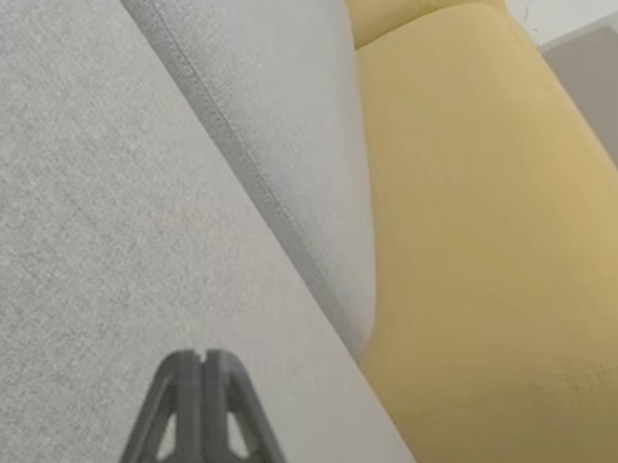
Let me know the depth of the spot at pixel (450, 241). Use a full sentence. The spot at pixel (450, 241) has a depth from the camera of 97.4 centimetres.
Let me know the depth of the spot at pixel (615, 318). Use a full sentence. The spot at pixel (615, 318) has a depth from the camera of 77.8 centimetres.
Let me know the depth of the spot at pixel (560, 169). Use a full sentence. The spot at pixel (560, 169) has a depth from the camera of 102.3 centimetres.
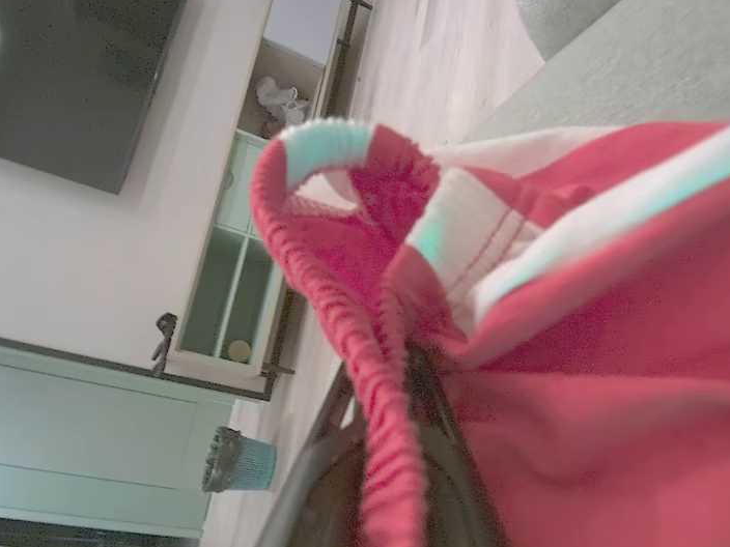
Let me know the depth of the spot at pixel (13, 288). Use a full sentence. The spot at pixel (13, 288) has a depth from the camera of 221.5 centimetres.
Let me know the depth of the spot at pixel (107, 250). Use a full sentence. The spot at pixel (107, 250) has a depth from the camera of 237.5 centimetres.
Let me know the depth of the spot at pixel (275, 395). Use a full sentence. The spot at pixel (275, 395) has a depth from the camera of 235.9 centimetres.
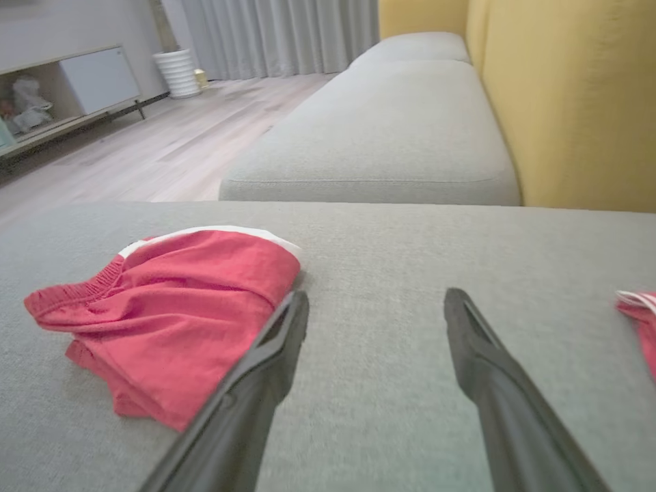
Let me know the depth of the spot at pixel (169, 149). Use a full sentence. The spot at pixel (169, 149) has a depth from the camera of 206.5 centimetres.
Let me know the depth of the spot at pixel (641, 427). Use a full sentence. The spot at pixel (641, 427) has a depth from the camera of 15.3 centimetres.
Let me know the depth of the spot at pixel (195, 171). Use a full sentence. The spot at pixel (195, 171) has a depth from the camera of 171.0 centimetres.
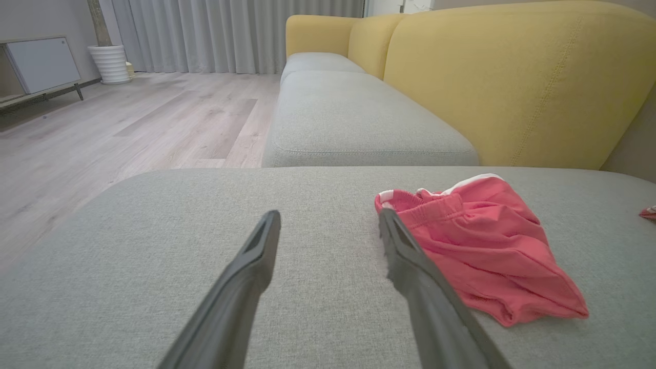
Let me know the depth of the spot at pixel (487, 314). Use a full sentence. The spot at pixel (487, 314) has a depth from the camera of 20.7 centimetres.
Let me know the depth of the spot at pixel (145, 158). Use a full sentence. The spot at pixel (145, 158) has a depth from the camera of 122.4 centimetres.
Let me know the depth of the spot at pixel (66, 296). Use a full sentence. The spot at pixel (66, 296) has a depth from the camera of 21.1 centimetres.
